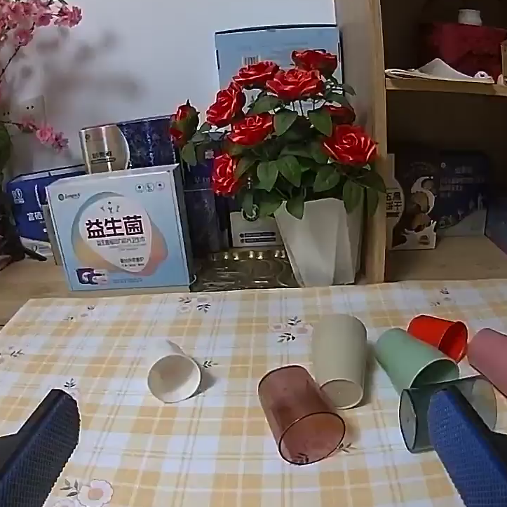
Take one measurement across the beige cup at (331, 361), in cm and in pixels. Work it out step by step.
Physical size ~ 6.7 cm
Edges: (311, 361), (368, 361)
Size in the image = 368 - 311 = 57 px
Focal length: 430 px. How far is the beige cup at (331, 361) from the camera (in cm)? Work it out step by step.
Distance = focal length * physical size / size in the image = 430 * 6.7 / 57 = 50.5 cm
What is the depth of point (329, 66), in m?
0.642
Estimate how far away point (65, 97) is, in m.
1.000
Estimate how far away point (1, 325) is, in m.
0.814
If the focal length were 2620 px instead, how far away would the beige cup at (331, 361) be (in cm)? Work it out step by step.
Distance = focal length * physical size / size in the image = 2620 * 6.7 / 57 = 308.0 cm
